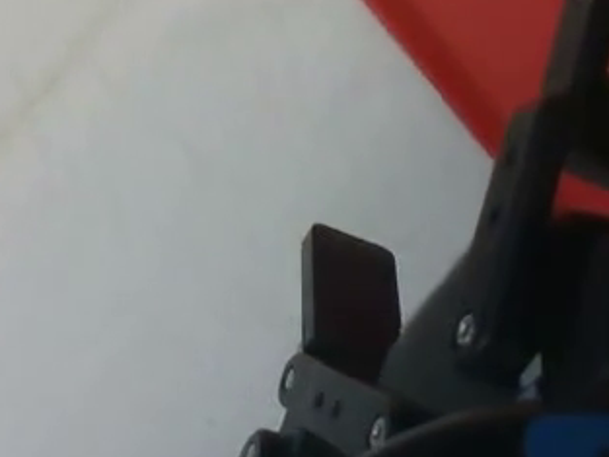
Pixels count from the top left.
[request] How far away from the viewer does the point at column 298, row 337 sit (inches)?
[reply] It's about 19.6 inches away.
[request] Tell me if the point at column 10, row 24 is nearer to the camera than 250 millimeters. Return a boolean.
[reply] False
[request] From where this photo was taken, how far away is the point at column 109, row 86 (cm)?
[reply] Depth: 46.2 centimeters.
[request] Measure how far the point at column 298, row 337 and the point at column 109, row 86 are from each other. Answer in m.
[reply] About 0.131 meters.
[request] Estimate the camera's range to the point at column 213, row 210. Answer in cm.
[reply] Approximately 47.8 centimeters.
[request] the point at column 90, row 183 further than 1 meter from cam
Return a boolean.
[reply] False
